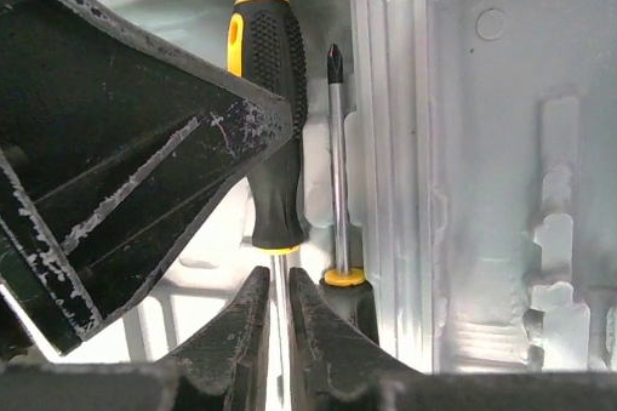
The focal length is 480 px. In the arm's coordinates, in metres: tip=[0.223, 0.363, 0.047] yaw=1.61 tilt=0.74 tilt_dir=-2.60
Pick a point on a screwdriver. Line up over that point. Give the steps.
Screwdriver: at (346, 287)
Going straight down, the gripper lands at: (298, 257)
Offset right in the picture ≈ 0.017 m
Offset up in the picture ≈ -0.009 m
Picture right, in the arm's axes = (cos(yaw), sin(yaw)) = (cos(1.61), sin(1.61)) = (-0.039, 0.999)
Picture up, in the arm's axes = (-sin(yaw), cos(yaw)) = (-0.999, -0.039)
Move = offset right × picture right + offset up × picture up = 0.017 × (-0.039, 0.999) + (-0.009) × (-0.999, -0.039) = (0.008, 0.017) m
Target = tip + move = (0.223, 0.363) + (0.008, 0.017) = (0.231, 0.380) m
Distance to move = √(0.008² + 0.017²) = 0.019 m
Lined up already (within 0.02 m)? 0.019 < 0.02, so yes
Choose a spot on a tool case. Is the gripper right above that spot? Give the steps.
Tool case: at (507, 127)
Going straight down, the gripper lands at: (298, 257)
Offset right in the picture ≈ 0.062 m
Offset up in the picture ≈ 0.045 m
Picture right, in the arm's axes = (cos(yaw), sin(yaw)) = (cos(1.61), sin(1.61)) = (-0.039, 0.999)
Picture up, in the arm's axes = (-sin(yaw), cos(yaw)) = (-0.999, -0.039)
Move = offset right × picture right + offset up × picture up = 0.062 × (-0.039, 0.999) + 0.045 × (-0.999, -0.039) = (-0.047, 0.060) m
Target = tip + move = (0.223, 0.363) + (-0.047, 0.060) = (0.176, 0.423) m
Distance to move = √((-0.047)² + 0.060²) = 0.076 m
Lined up (within 0.02 m)? 0.076 ≥ 0.02, so no
